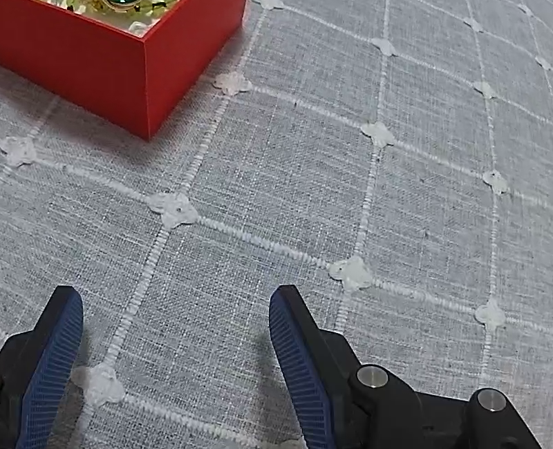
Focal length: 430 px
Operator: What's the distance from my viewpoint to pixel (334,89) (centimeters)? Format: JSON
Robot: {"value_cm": 19.9}
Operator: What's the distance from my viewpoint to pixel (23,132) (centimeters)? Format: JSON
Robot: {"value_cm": 15.4}
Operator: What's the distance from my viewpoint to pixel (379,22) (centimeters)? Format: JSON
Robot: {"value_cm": 23.5}
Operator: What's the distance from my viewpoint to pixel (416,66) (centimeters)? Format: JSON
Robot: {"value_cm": 22.4}
